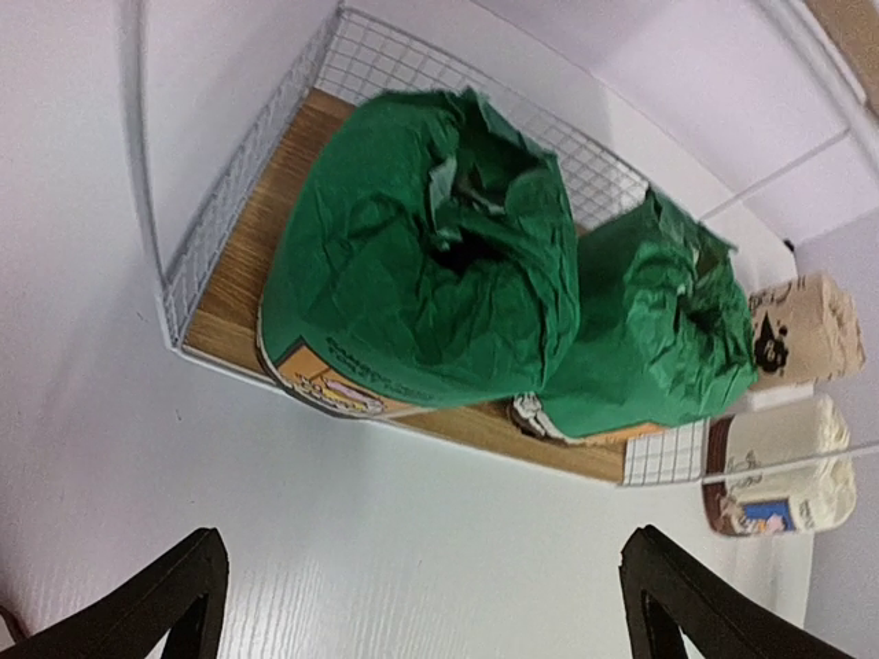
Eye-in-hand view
> By how much should the gripper move forward to bring its tips level with the wood board at (221, 335)?
Along the gripper's pointing direction, the wood board at (221, 335) lies ahead of the fingertips by 5 inches.
> What lateral offset separates the wood board at (221, 335) from the gripper's fingertips?
The left-right offset of the wood board at (221, 335) with respect to the end effector is 4 inches left.
